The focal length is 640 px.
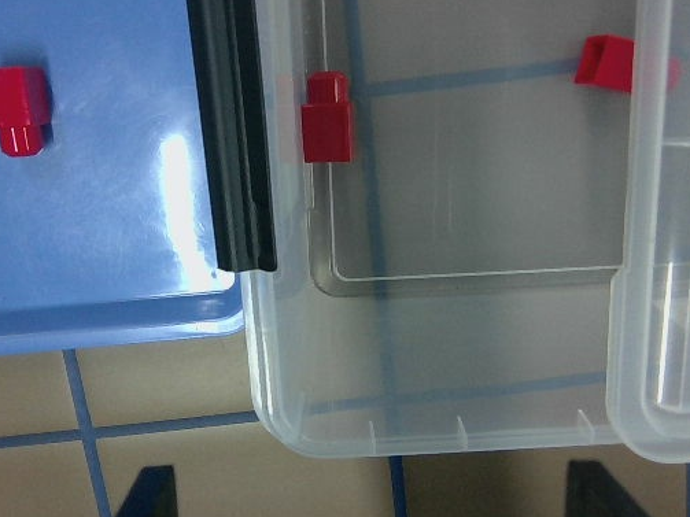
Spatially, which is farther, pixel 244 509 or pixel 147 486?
pixel 244 509

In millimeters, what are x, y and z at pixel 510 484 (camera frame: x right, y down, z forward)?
(133, 182, 522)

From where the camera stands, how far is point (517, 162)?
45.2cm

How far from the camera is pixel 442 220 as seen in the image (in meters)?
0.460

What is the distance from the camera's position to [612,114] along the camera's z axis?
1.462ft

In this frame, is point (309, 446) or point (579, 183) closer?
point (309, 446)

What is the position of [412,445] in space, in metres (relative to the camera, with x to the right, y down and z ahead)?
(0.033, 0.091, 0.315)

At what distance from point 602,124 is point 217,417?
1.169ft

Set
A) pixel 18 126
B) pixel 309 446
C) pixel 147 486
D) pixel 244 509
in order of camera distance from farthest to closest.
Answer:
1. pixel 244 509
2. pixel 18 126
3. pixel 309 446
4. pixel 147 486

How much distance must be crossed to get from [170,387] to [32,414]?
0.112 metres

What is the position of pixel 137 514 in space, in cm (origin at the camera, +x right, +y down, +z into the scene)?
(-4.0, 4.9, 12.2)

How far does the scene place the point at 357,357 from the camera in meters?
0.485

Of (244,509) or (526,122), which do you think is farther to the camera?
(244,509)

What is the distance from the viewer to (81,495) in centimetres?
51.0

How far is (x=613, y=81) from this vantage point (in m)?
0.407

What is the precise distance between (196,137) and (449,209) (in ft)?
0.608

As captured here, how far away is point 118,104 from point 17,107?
0.064m

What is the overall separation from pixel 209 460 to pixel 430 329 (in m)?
0.204

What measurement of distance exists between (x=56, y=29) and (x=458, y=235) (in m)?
0.310

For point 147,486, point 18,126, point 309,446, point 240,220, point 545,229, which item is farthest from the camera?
point 545,229

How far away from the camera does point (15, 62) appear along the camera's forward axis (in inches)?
16.49

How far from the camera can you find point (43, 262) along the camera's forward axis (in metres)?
0.455

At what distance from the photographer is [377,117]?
17.27 inches
